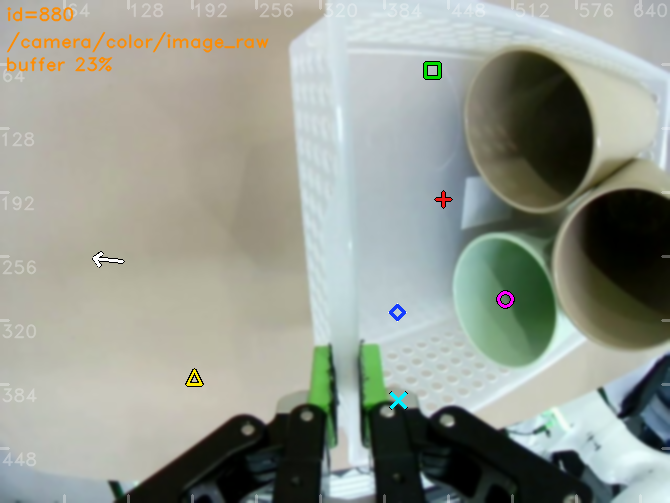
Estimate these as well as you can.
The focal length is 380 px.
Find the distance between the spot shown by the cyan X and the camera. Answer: 11.1 centimetres
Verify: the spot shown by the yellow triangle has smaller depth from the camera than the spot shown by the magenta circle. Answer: no
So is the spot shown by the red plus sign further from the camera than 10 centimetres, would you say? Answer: yes
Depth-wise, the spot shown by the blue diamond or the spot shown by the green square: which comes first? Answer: the spot shown by the green square
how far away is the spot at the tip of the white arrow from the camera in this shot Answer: 22.4 centimetres
